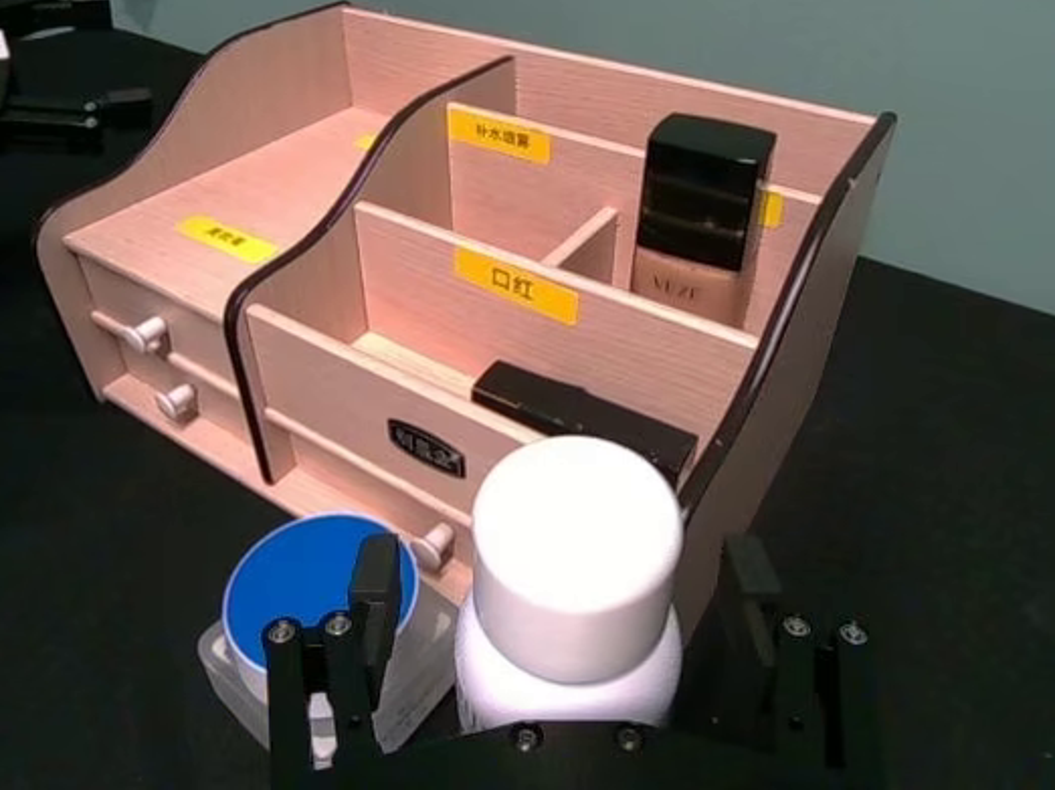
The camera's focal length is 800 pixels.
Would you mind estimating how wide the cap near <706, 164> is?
0.036 m
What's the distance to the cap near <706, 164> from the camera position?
0.248 m
